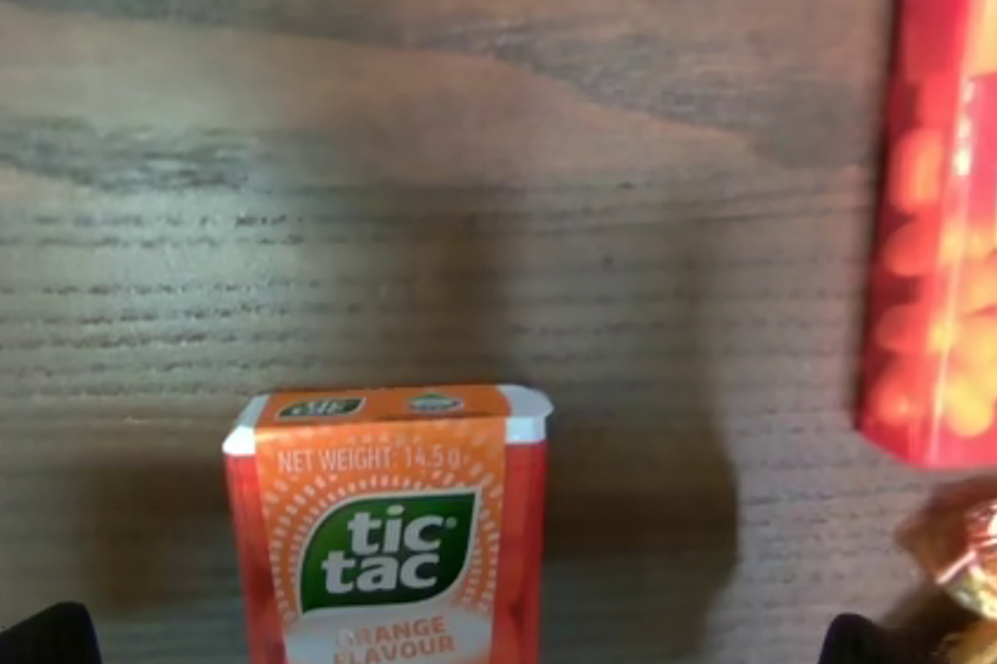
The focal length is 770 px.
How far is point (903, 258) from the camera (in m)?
0.097
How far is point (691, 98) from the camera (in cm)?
9.5
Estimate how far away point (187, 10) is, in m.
0.089
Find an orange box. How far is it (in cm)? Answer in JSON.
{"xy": [381, 478], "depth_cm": 8.9}
